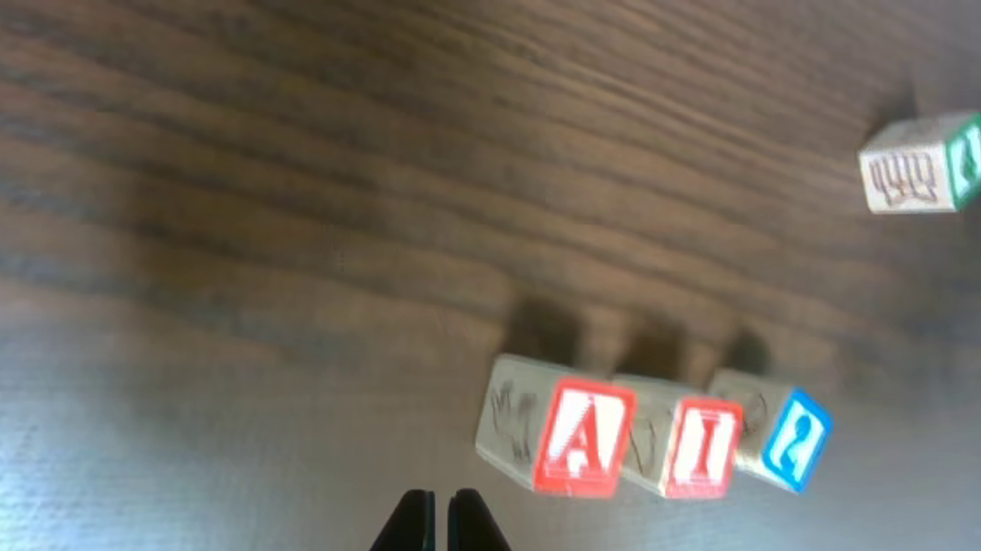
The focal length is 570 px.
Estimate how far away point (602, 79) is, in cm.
17.7
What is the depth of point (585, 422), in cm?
15.4
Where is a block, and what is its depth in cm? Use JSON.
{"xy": [922, 160], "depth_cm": 22.4}
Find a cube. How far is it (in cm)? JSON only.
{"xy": [557, 415], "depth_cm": 15.0}
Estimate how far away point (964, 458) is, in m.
0.33
